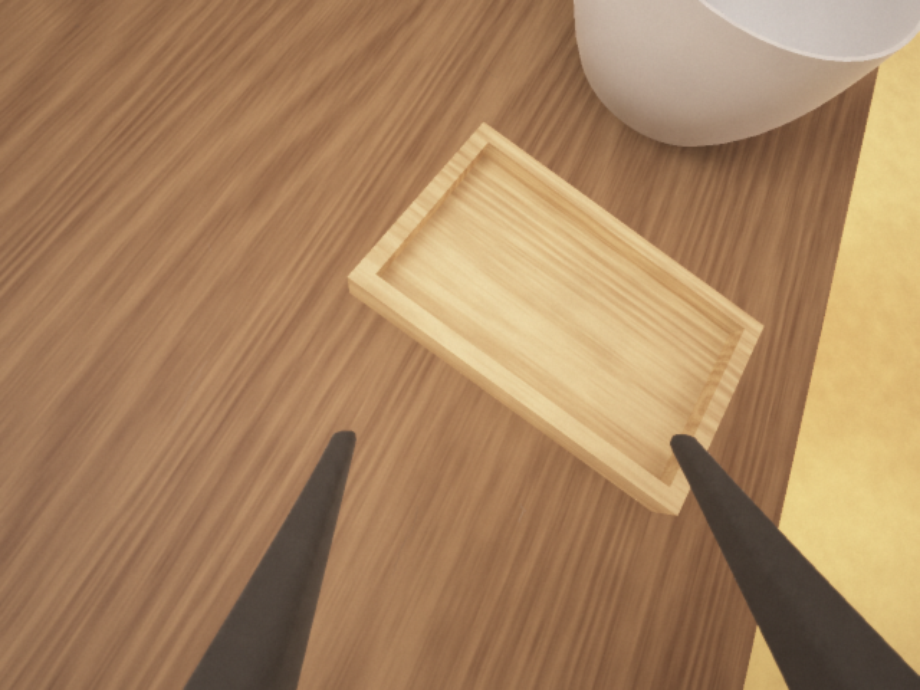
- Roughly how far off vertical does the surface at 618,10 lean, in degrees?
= 7
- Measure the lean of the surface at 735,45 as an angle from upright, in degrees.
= 1
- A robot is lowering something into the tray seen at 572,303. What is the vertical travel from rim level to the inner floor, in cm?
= 1.1
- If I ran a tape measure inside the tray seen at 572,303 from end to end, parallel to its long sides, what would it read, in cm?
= 16.5
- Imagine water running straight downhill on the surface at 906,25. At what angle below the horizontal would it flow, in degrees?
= 90
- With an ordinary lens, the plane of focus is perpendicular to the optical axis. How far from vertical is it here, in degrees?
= 72
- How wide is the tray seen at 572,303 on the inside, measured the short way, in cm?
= 9.5
